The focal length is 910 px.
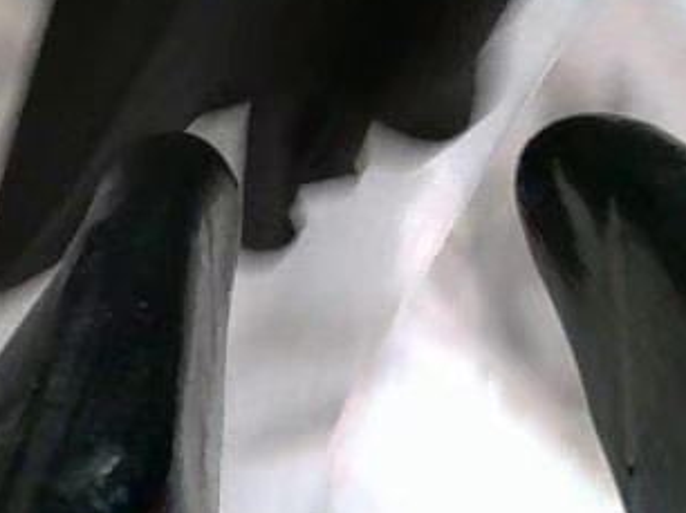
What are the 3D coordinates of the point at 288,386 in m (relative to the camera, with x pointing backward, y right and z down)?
(-0.716, -0.044, 0.102)

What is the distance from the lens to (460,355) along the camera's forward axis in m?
0.73

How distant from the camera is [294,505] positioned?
27.01 inches

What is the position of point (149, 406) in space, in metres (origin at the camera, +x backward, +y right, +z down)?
(-0.063, -0.013, 0.010)

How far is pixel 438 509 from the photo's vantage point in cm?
68.8

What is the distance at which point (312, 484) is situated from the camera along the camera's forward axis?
2.266 ft

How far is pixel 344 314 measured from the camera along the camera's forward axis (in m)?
0.74

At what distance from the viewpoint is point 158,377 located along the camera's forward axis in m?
0.06

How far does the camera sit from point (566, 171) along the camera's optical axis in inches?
3.55

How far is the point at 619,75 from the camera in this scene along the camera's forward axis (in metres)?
0.82

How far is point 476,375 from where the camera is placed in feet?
2.38
